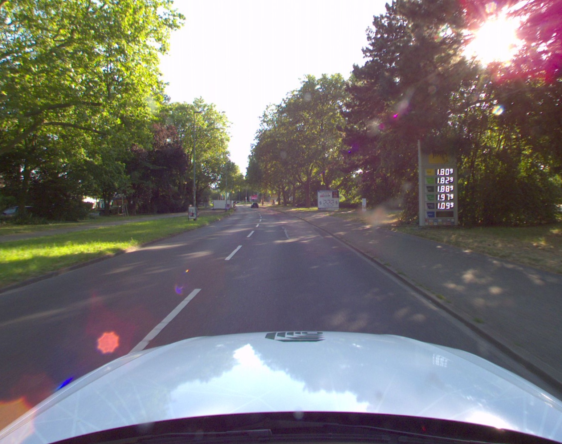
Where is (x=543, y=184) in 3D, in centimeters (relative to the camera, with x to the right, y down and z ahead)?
(1281, -180, 1675)

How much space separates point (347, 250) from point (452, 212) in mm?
7766

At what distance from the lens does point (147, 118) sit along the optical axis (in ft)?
65.0

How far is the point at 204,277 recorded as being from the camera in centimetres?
718

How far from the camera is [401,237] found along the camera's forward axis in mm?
13707

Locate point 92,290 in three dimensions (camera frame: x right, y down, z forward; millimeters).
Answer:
(-3352, 1192, 6466)

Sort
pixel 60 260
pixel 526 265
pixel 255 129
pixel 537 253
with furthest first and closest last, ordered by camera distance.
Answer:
pixel 255 129 → pixel 60 260 → pixel 537 253 → pixel 526 265

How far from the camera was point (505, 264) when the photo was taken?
7.60 meters

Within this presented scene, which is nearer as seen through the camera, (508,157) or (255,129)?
(508,157)

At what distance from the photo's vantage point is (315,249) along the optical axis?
11.5 metres

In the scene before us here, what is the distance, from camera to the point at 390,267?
314 inches

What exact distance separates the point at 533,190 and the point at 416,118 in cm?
628

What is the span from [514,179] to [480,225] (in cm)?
268

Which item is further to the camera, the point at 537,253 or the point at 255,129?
the point at 255,129

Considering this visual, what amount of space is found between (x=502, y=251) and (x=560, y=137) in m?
5.17

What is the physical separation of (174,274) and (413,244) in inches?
302

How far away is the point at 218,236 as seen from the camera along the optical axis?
16.3m

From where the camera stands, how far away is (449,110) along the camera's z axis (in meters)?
13.3

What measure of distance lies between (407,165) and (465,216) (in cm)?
376

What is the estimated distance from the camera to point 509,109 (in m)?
15.3

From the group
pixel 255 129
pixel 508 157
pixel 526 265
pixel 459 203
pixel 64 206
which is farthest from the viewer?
pixel 255 129

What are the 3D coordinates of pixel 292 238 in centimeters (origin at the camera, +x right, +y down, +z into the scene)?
(51, 66, 1467)

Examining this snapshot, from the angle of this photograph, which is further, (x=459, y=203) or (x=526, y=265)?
(x=459, y=203)
